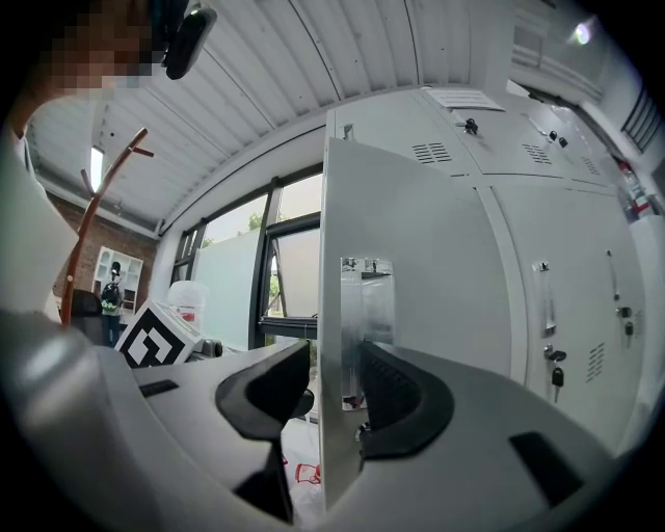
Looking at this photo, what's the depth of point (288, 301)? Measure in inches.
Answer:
I'd estimate 51.0in.
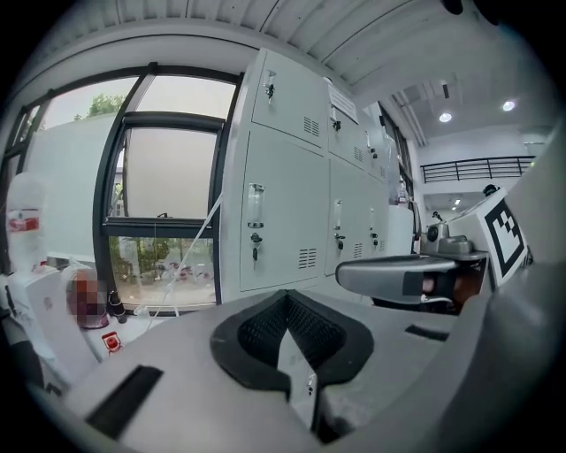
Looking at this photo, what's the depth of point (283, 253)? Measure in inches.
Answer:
I'd estimate 14.4in.
